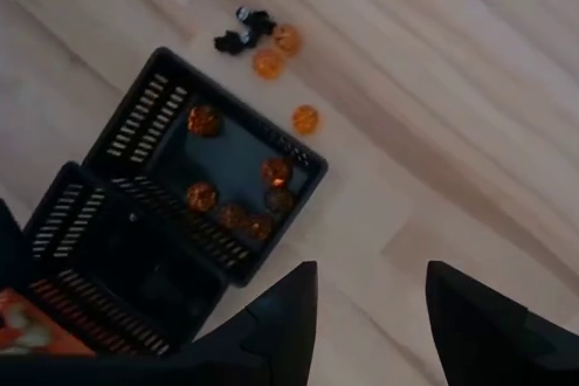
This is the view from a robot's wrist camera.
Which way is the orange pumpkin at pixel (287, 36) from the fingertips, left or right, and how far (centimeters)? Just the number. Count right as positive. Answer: -5.1
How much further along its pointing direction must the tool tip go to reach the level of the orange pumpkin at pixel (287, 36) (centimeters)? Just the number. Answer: 25.1
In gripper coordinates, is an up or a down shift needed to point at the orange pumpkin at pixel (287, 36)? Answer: up
